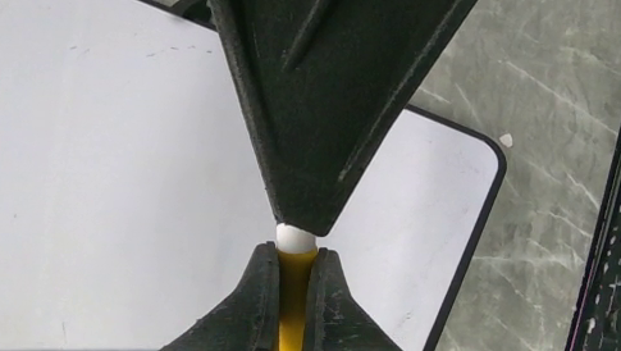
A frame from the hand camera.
Q1. Which one is farther, camera-wise: pixel column 205, row 145 or pixel column 374, row 311? Answer in a sentence.
A1. That would be pixel column 205, row 145.

Q2. Range to pixel column 128, row 33? Answer in a sentence.
A2. The depth is 16.5 inches.

Q3. Is pixel column 163, row 100 further away from the camera than pixel column 1, row 331?
A3. yep

